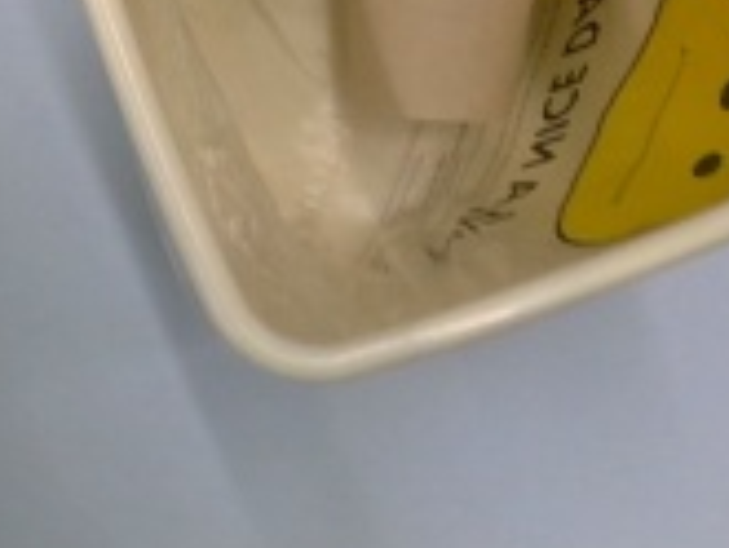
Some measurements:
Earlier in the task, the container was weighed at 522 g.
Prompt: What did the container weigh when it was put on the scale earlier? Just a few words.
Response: It weighed 522 g.

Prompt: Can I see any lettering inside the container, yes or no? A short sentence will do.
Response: Yes, there are dark printed letters inside it.

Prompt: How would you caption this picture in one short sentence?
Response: A blurry close-up of the rounded corner of a cream container against a bluish-grey background.

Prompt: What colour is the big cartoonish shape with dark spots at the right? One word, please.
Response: Yellow

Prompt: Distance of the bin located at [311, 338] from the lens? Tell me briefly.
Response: Around 0.225 meters.

